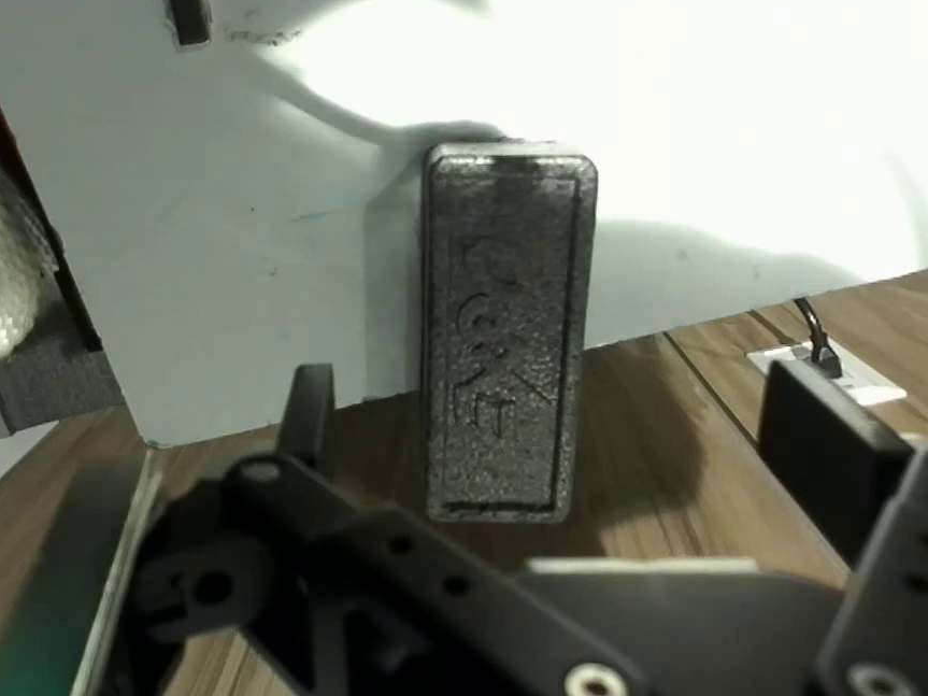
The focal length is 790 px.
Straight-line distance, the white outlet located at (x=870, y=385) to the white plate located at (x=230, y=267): 65cm.
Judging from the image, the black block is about 12cm long.
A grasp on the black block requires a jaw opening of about 5cm.
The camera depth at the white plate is 28cm.
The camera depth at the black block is 24cm.
